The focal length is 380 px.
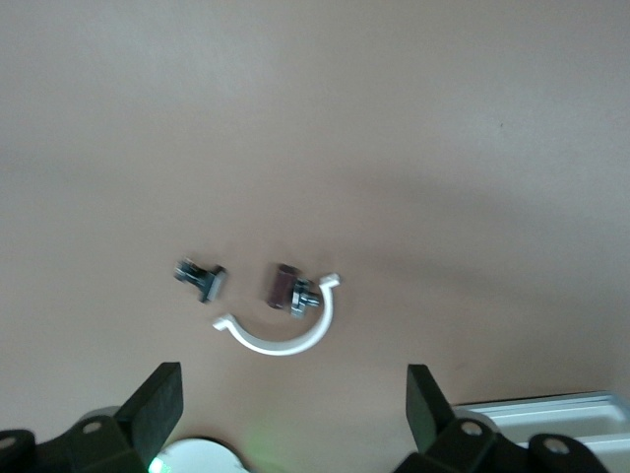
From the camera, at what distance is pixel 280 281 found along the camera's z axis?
0.55m

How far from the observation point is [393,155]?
0.51m

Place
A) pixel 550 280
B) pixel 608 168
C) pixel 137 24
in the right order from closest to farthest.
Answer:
pixel 137 24
pixel 608 168
pixel 550 280

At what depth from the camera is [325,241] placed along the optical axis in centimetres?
55.2

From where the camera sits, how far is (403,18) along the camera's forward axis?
46.0 cm

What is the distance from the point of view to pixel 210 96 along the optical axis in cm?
48.3

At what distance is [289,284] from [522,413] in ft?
1.49

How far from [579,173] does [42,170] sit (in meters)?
0.73

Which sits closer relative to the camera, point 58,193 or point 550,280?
point 58,193

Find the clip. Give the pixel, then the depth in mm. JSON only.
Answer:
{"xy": [286, 348], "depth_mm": 593}

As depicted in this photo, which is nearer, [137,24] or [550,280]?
[137,24]

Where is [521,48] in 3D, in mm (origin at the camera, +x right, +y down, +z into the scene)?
(255, -241, 474)

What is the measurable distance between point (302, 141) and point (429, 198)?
0.19 m

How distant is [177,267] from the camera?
547 mm

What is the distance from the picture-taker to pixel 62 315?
22.76 inches

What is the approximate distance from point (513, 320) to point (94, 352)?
0.67 meters

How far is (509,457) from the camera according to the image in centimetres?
10.0

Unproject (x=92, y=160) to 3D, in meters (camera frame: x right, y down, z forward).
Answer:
(-0.301, -0.107, 0.504)
